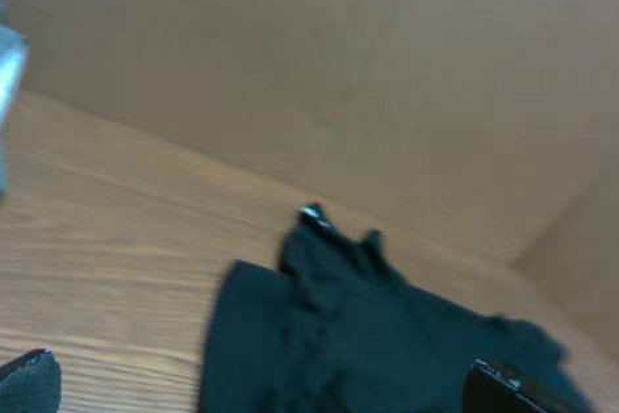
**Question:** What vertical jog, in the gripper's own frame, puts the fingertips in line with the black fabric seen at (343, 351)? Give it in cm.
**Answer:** 21.7 cm down

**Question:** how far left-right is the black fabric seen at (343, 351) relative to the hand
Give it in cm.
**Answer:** 7.5 cm to the right

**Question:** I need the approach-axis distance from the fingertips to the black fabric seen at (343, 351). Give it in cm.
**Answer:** 24.2 cm

